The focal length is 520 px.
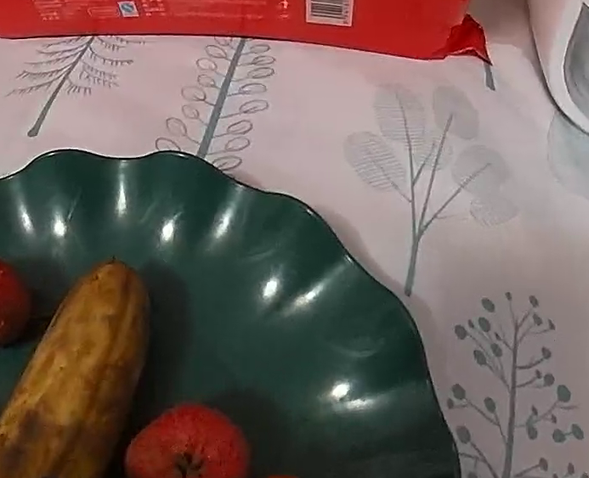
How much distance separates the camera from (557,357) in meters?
0.18

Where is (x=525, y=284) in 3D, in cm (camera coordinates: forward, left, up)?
(19.5, -9.4, -1.3)

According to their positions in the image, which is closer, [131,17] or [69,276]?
[69,276]

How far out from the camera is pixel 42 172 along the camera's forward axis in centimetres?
17.7

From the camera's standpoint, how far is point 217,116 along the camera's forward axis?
0.758 feet

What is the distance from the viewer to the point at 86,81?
0.24 metres

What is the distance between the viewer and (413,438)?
0.456 ft

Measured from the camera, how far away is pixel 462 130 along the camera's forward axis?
9.32 inches

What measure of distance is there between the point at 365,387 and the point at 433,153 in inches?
4.71

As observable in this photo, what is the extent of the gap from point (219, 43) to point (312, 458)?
209 mm

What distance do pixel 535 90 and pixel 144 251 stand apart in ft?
0.74

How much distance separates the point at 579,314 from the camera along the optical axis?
0.626 feet

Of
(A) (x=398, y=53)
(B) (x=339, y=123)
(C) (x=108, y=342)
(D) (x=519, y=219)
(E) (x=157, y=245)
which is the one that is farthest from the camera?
(A) (x=398, y=53)

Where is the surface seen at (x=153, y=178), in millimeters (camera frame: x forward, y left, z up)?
(179, 49, 22)

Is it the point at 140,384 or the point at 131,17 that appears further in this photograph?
the point at 131,17

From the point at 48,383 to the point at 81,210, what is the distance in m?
0.07

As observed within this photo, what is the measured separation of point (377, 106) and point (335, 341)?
128mm

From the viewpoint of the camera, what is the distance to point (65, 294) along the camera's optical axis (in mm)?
170

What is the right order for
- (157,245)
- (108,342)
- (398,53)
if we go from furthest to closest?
(398,53) > (157,245) > (108,342)

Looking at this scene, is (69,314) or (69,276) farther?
(69,276)

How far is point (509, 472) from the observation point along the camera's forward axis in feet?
0.51

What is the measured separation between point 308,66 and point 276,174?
0.243 ft

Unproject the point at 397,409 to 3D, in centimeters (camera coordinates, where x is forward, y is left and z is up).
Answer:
(14.5, -3.2, -4.8)
